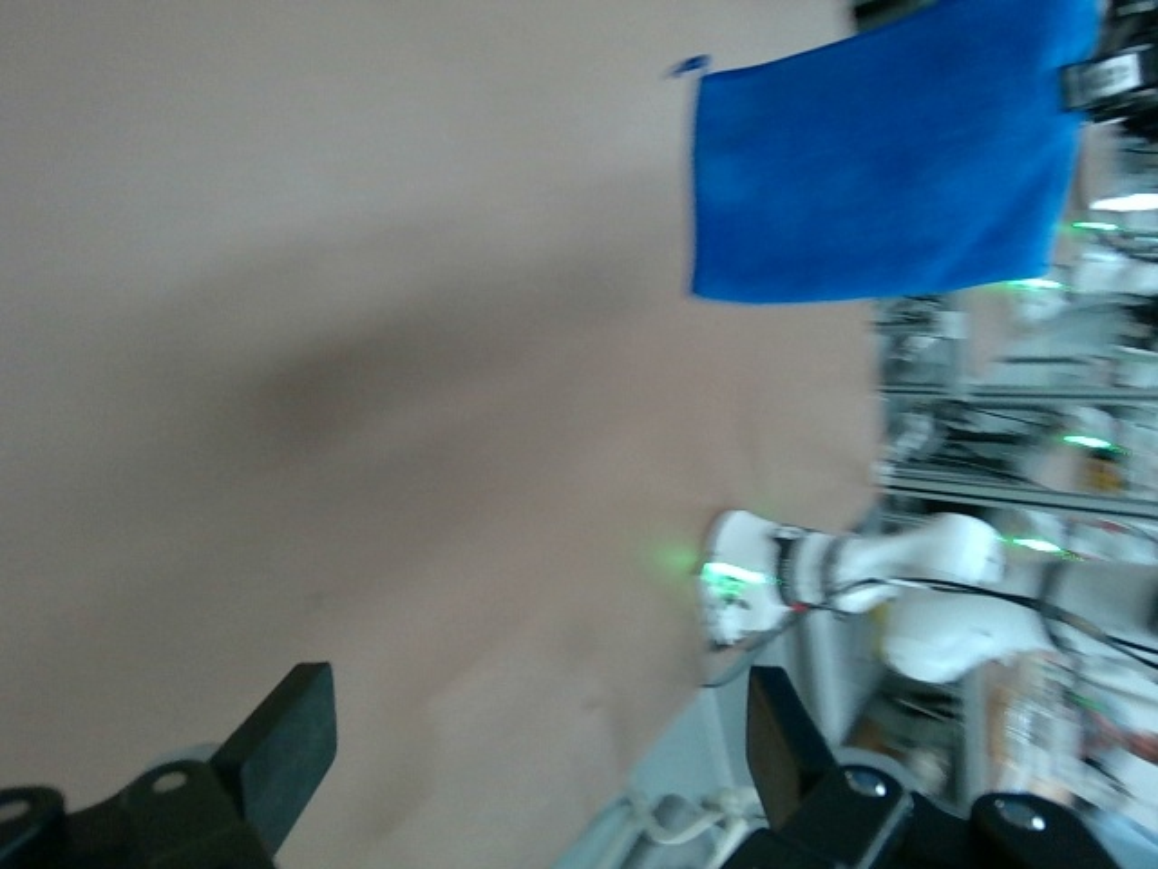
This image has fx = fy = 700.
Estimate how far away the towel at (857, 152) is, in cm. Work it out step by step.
True size ≈ 22.3 cm
Opposite edges: (693, 152), (1075, 152)
Size in the image = 1075 - 693 = 382 px
Depth = focal length · true size / size in the image = 700 · 22.3 / 382 = 40.9 cm
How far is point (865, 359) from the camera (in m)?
1.549
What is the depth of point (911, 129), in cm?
41.0
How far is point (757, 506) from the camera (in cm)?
124.8
